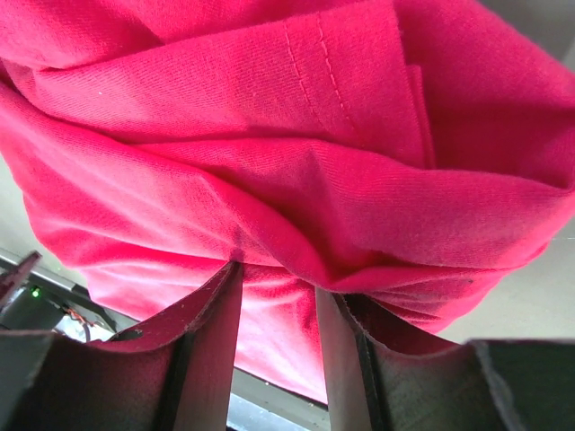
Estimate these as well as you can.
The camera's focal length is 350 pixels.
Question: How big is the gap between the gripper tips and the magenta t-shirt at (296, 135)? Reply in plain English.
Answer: The separation between the fingertips and the magenta t-shirt at (296, 135) measures 0.074 m.

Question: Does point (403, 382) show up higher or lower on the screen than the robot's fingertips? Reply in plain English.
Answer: In the image, point (403, 382) appears lower than the robot's fingertips.

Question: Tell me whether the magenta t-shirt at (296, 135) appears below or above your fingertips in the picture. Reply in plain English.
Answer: The magenta t-shirt at (296, 135) appears above the fingertips in the picture.

